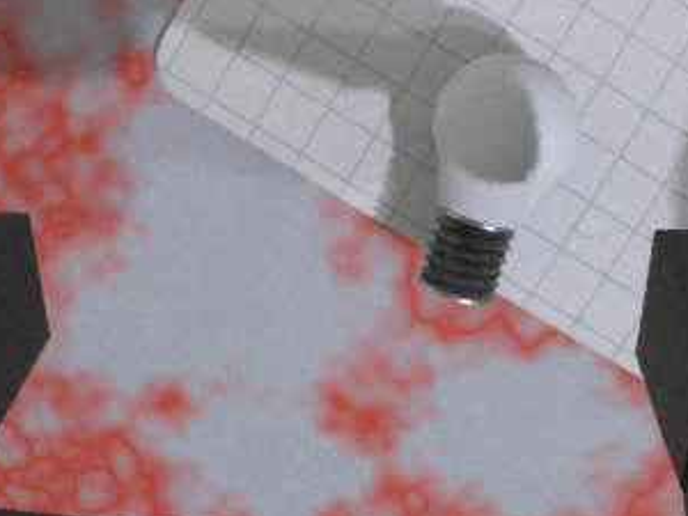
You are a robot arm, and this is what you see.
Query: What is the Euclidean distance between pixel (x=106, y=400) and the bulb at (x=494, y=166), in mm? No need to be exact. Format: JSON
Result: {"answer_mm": 116}
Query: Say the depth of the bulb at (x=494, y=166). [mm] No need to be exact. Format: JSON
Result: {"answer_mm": 184}
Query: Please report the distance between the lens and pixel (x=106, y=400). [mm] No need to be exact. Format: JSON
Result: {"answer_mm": 239}
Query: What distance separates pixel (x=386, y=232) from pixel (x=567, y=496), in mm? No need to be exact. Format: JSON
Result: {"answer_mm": 77}
